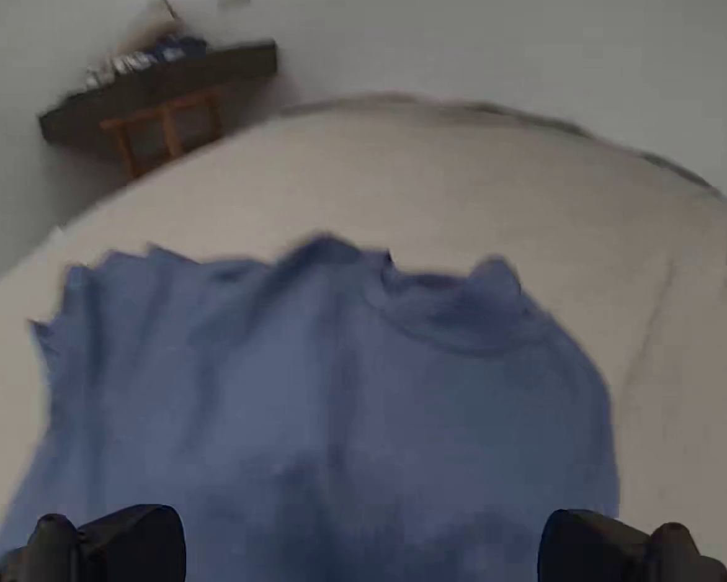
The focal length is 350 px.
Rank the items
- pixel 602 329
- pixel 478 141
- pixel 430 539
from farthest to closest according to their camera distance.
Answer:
pixel 478 141
pixel 602 329
pixel 430 539

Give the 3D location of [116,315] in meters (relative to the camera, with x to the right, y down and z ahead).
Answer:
(-0.211, 0.014, 0.256)

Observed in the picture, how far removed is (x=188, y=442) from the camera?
0.18 m

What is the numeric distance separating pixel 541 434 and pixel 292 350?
6.33 inches

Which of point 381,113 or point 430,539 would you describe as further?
point 381,113

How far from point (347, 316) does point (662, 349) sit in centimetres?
27.3

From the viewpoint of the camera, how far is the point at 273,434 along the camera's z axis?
181 millimetres

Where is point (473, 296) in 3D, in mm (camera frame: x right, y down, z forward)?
(78, 2, 245)

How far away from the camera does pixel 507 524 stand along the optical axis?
136 mm

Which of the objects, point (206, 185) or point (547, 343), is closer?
point (547, 343)

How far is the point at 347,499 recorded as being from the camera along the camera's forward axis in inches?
6.01

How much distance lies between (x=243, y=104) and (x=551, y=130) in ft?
4.00

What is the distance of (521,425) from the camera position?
0.18 meters

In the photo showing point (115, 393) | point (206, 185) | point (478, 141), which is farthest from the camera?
point (478, 141)

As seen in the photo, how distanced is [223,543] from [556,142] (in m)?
0.95

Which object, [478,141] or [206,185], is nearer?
[206,185]

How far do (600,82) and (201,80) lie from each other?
1218 millimetres

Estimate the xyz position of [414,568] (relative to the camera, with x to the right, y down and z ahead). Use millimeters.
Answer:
(24, 125, 126)

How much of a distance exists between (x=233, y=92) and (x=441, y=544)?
5.523 feet

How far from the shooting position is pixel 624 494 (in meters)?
0.14

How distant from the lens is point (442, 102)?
1048 mm

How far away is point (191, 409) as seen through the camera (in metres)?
0.20

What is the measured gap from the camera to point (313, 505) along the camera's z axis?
0.493 feet
